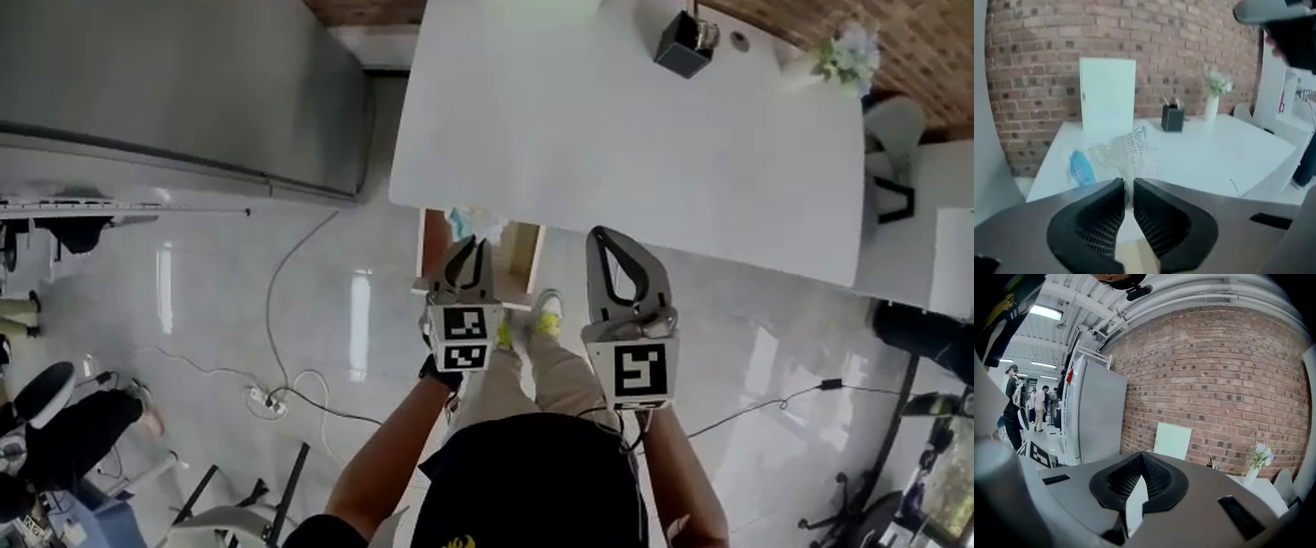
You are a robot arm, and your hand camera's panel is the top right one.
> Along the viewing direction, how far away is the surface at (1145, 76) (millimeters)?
approximately 708 millimeters
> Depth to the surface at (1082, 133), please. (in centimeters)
approximately 55.7 centimeters
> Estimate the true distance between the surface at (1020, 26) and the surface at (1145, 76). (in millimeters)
approximately 711 millimeters
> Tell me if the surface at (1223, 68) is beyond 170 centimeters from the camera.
no
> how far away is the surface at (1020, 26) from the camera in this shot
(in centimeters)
approximately 33.1 centimeters
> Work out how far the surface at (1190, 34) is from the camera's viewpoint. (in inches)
approximately 27.1 inches
